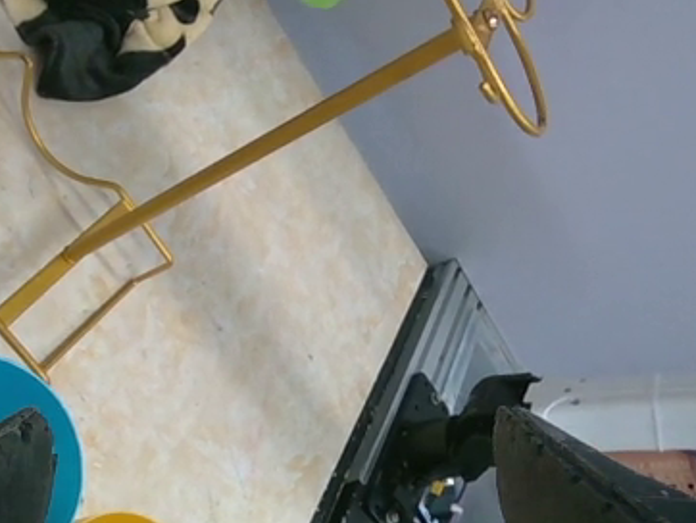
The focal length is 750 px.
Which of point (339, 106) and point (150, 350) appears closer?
point (339, 106)

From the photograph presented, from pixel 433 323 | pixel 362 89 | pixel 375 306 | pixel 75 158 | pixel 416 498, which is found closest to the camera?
pixel 362 89

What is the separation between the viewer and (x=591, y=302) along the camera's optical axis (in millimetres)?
989

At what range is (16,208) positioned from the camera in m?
0.495

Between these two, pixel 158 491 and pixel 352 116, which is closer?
pixel 158 491

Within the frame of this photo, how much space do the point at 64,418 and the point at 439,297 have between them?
0.691 m

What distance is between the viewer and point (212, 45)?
0.732m

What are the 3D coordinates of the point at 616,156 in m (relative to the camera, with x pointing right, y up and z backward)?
(0.293, 0.113, -0.873)

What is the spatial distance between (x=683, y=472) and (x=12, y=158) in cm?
94.9

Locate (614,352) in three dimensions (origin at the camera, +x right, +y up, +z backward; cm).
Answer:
(34.9, -12.2, -102.1)

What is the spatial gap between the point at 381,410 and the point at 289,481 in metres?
0.169

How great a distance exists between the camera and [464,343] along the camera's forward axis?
0.966 metres

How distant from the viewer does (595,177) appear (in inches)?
35.25

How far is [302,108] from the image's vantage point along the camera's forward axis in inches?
32.68

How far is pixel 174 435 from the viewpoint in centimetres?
54.5

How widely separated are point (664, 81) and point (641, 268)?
0.230 m

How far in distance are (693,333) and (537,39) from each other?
41.9 cm

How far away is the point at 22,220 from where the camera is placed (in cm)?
49.7

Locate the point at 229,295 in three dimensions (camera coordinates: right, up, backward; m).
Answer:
(-0.102, -0.029, -0.644)

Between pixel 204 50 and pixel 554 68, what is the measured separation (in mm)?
371

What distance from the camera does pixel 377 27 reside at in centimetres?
85.7

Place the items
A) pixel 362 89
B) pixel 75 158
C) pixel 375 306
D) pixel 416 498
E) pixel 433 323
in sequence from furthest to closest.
pixel 433 323
pixel 375 306
pixel 416 498
pixel 75 158
pixel 362 89
